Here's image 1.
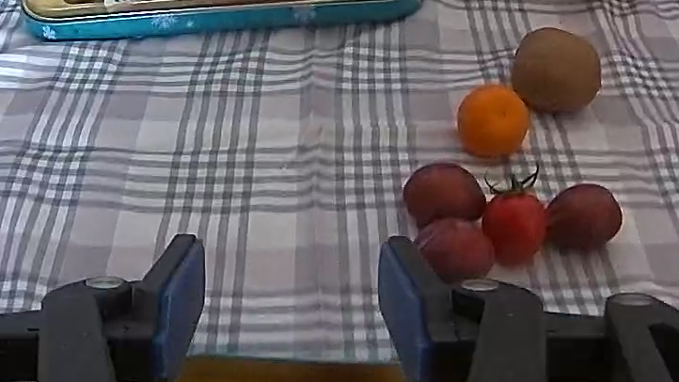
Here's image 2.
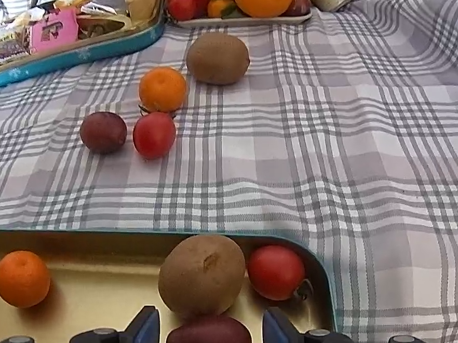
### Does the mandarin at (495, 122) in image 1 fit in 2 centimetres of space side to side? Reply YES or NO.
NO

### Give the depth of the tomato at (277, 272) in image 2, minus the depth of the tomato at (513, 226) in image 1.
-10.9 centimetres

